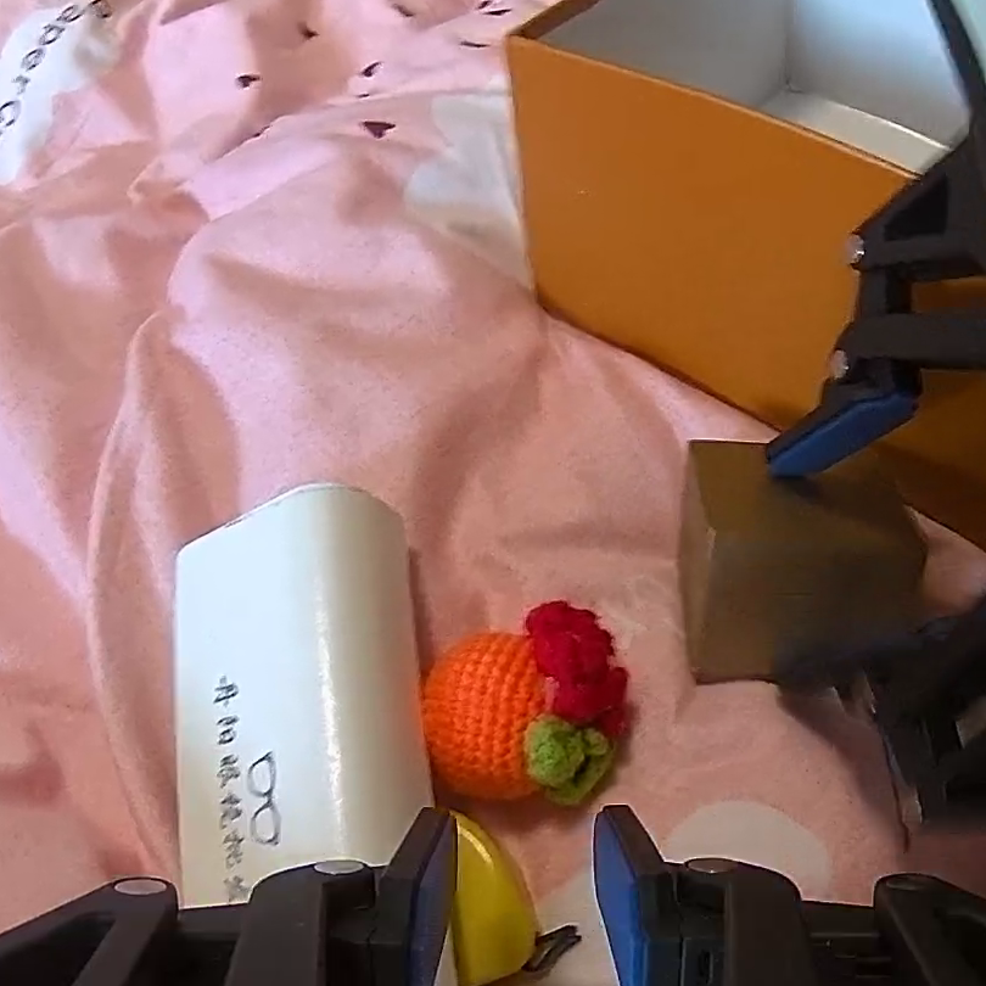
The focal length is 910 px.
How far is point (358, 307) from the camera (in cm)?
29.0
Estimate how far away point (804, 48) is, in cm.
37.1
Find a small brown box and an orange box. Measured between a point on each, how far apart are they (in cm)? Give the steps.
Small brown box: pixel (795, 572), depth ~ 21.6 cm
Orange box: pixel (673, 220), depth ~ 25.3 cm
Gap in the image plane ~ 11.0 cm
Depth gap = 25.3 - 21.6 = 3.7 cm
Total distance = sqrt(gap in the image plane**2 + depth gap**2) = sqrt(11.0**2 + 3.7**2) = 11.6 cm
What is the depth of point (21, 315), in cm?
31.2
